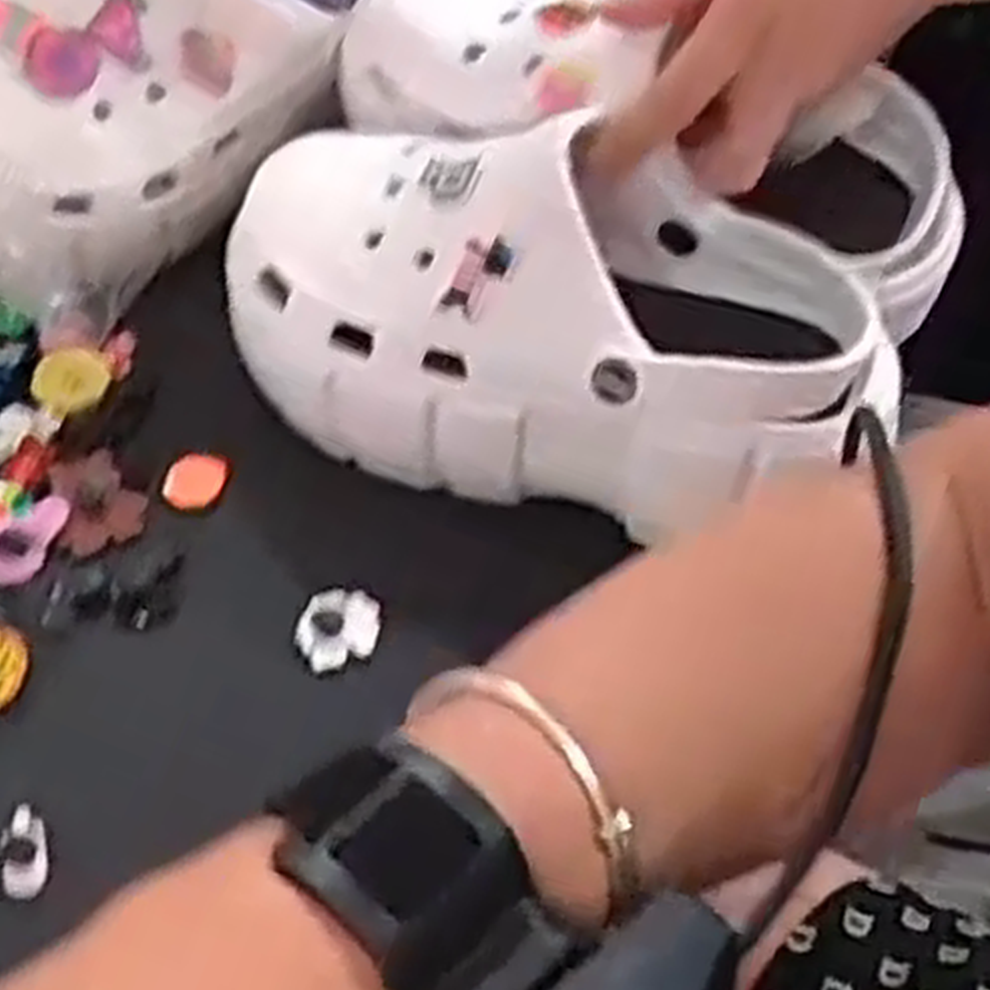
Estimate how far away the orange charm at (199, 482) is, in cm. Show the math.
Opposite edges: (162, 481), (227, 481)
Real span: about 2.4 cm
Span in the image = 227 - 162 = 65 px
Focal length: about 1400 px
Depth = focal length * real span / span in the image = 1400 * 2.4 / 65 = 51.7 cm
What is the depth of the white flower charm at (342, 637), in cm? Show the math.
Opposite edges: (336, 586), (336, 672)
Real span: about 3.0 cm
Span in the image = 672 - 586 = 86 px
Depth = focal length * real span / span in the image = 1400 * 3.0 / 86 = 48.8 cm
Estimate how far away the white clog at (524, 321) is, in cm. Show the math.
Opposite edges: (229, 232), (901, 394)
Real span: about 24.8 cm
Span in the image = sqrt((901 - 229)^2 + (394 - 232)^2) = 691 px
Depth = focal length * real span / span in the image = 1400 * 24.8 / 691 = 50.2 cm
